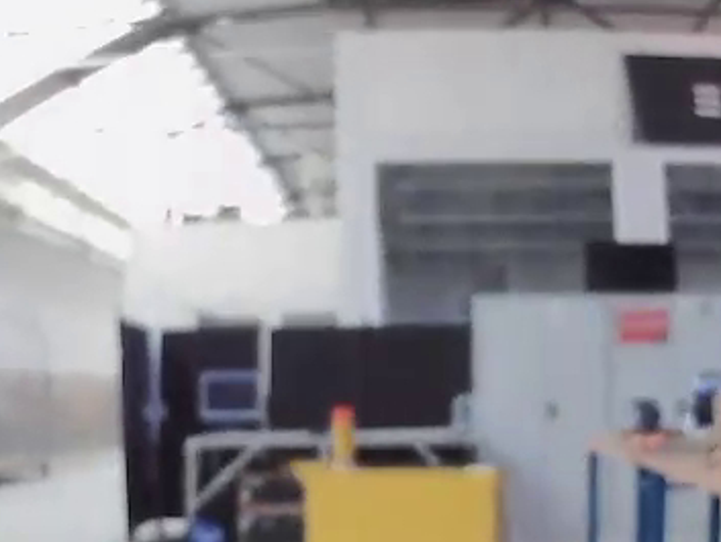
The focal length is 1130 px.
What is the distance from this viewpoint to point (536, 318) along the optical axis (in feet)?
22.886

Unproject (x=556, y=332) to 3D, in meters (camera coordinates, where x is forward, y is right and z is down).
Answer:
(6.933, 1.215, 0.375)

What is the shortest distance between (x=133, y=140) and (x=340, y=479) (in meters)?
6.333

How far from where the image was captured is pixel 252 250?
28.967 feet

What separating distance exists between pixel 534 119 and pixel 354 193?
133.3 cm

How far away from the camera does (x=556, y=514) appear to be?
261.73 inches

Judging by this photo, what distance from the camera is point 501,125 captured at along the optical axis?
762.6cm

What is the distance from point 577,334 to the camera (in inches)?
271.86

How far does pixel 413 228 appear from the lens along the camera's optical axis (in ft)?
24.965

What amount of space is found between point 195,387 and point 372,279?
139.2 centimetres

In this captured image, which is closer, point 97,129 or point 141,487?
point 141,487

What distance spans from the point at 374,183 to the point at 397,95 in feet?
2.187

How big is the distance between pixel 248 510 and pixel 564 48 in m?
3.812

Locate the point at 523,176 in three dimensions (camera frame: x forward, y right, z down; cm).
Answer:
(751.1, 109.2, -63.9)

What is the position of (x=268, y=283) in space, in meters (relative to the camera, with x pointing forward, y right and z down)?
(8.721, -0.710, 0.092)

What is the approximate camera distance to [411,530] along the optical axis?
3660 mm

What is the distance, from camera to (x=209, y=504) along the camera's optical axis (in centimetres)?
645.3

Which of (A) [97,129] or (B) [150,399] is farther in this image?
(A) [97,129]

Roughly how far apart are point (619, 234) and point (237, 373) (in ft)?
8.692

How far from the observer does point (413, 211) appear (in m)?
7.620
